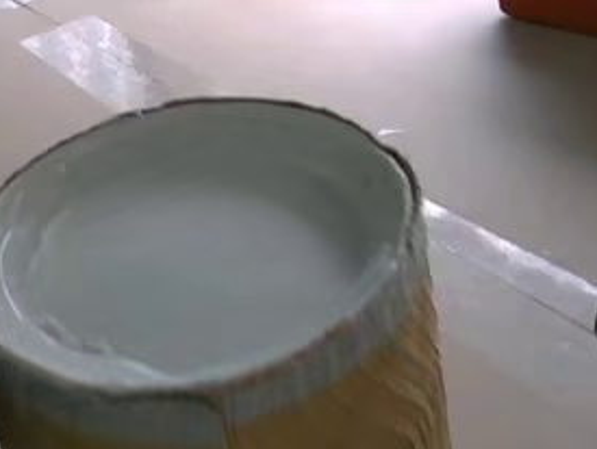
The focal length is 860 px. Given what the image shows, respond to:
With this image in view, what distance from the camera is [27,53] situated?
54.8 cm

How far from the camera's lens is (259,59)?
0.494 meters

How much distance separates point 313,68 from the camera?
475 mm

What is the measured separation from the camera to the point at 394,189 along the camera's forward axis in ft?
0.326

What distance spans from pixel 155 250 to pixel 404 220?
0.096ft

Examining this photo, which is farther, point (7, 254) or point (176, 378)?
point (7, 254)

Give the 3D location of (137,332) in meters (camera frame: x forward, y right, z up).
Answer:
(0.088, -0.017, -0.011)

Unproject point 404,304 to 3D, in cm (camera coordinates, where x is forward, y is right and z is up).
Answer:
(9.1, 1.1, -0.8)

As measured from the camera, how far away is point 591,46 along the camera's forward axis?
0.446m

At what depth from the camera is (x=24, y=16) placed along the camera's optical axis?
0.601 meters

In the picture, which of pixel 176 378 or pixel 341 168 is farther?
pixel 341 168

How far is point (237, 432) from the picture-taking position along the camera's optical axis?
81 mm

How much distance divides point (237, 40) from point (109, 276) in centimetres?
43.4

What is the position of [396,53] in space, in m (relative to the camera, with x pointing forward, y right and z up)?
(0.476, 0.052, 0.093)

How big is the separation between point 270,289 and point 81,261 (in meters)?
0.025

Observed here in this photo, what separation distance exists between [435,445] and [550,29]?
402 mm

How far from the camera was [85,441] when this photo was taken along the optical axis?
8.3 centimetres

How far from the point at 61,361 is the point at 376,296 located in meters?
0.032

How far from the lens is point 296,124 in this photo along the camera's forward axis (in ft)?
0.372

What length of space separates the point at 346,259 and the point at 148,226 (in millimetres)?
26
